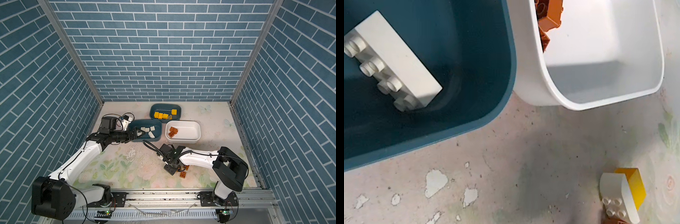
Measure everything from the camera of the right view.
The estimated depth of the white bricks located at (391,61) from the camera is 215 mm.
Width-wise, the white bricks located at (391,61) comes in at 32 mm.
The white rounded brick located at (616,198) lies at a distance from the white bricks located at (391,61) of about 301 mm.
